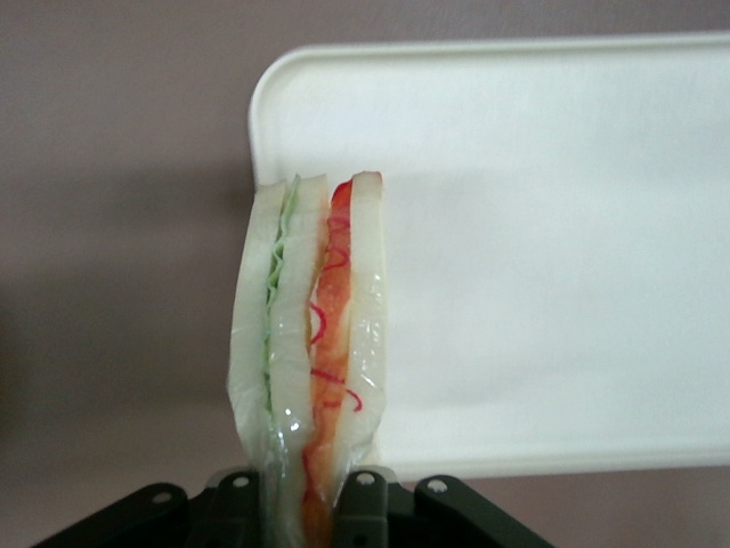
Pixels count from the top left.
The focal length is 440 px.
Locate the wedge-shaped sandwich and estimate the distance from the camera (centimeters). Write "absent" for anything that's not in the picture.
[309, 355], 12 cm
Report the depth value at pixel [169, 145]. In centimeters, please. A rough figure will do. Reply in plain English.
Pixel [169, 145] appears at a camera distance of 24 cm.
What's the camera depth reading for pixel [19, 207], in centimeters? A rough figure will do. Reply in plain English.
The camera is separated from pixel [19, 207] by 25 cm.
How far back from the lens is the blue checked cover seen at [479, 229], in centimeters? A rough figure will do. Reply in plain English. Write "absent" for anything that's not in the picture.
absent
